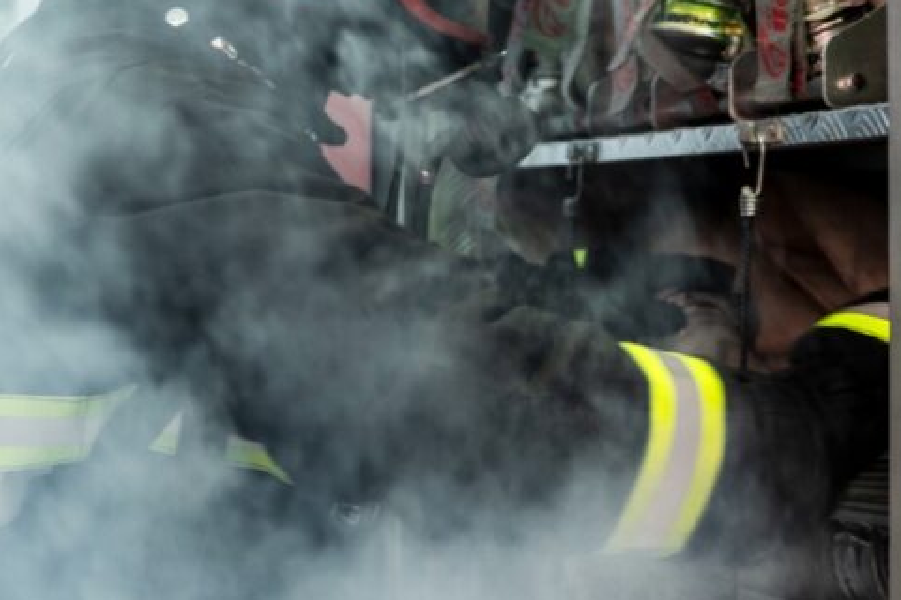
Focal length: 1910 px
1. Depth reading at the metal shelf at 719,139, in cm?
The distance from the camera to the metal shelf at 719,139 comes out to 166 cm.
